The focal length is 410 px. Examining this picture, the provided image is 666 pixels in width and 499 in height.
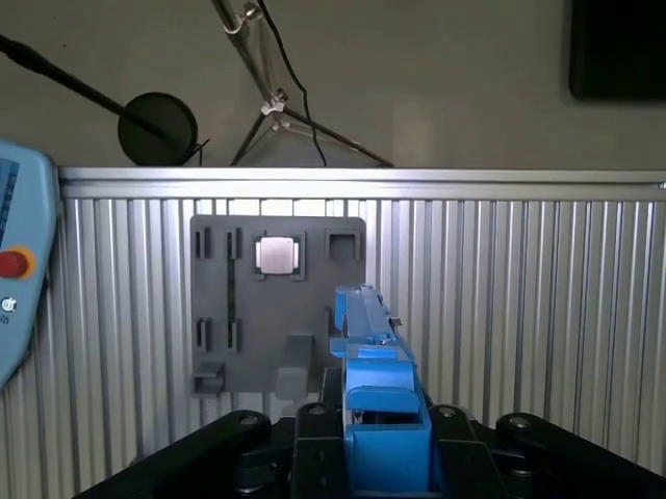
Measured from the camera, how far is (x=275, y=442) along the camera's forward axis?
0.111 m

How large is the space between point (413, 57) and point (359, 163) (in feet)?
1.258

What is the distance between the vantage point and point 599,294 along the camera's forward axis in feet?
1.679

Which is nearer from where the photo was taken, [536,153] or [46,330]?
[46,330]

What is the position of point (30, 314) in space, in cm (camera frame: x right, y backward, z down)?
(-34.0, -45.8, 6.7)

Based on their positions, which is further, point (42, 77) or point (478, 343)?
point (42, 77)

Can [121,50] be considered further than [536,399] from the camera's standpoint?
Yes

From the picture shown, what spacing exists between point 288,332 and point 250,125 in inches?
37.21

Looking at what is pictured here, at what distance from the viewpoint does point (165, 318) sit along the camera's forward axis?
49.1 centimetres

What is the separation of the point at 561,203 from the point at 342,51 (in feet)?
3.287

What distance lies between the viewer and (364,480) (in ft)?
0.342

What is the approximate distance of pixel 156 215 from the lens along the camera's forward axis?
0.490 meters

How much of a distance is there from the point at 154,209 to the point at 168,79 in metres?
0.956

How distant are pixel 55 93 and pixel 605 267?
1501mm

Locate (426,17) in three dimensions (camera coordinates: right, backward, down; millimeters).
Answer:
(297, -1298, -757)

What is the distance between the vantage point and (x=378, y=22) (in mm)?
1292

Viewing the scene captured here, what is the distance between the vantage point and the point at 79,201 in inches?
19.12

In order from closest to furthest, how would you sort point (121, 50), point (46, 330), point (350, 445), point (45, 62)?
point (350, 445), point (46, 330), point (45, 62), point (121, 50)

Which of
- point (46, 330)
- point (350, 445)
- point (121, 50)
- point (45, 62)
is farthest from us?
point (121, 50)

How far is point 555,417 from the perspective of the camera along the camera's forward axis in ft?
1.700

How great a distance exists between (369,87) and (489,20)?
447mm

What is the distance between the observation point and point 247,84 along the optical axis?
1267mm

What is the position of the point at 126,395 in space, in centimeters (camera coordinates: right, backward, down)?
(-24.7, -48.9, 16.8)
